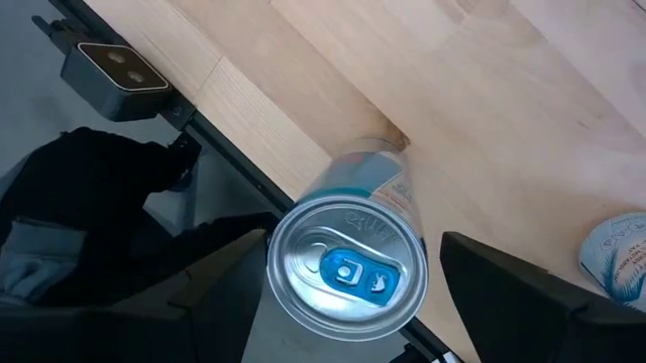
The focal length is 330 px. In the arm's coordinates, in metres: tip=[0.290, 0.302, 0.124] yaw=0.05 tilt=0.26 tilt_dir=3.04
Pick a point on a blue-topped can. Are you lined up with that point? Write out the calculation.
Blue-topped can: pixel (347, 267)
Going straight down, the gripper lands at: (357, 237)
Gap right in the picture ≈ -0.001 m
Gap up in the picture ≈ -0.006 m
Picture right, in the arm's axes = (cos(yaw), sin(yaw)) = (cos(0.05), sin(0.05)) = (0.999, 0.050)
Picture up, in the arm's axes = (-sin(yaw), cos(yaw)) = (-0.050, 0.999)
Move = gap right × picture right + gap up × picture up = -0.001 × (0.999, 0.050) + (-0.006) × (-0.050, 0.999) = (-0.001, -0.006) m
Target = tip + move = (0.290, 0.302) + (-0.001, -0.006) = (0.289, 0.296) m
Length of the move = √((-0.001)² + (-0.006)²) = 0.006 m
Lined up (within 0.02 m)? 0.006 < 0.02, so yes
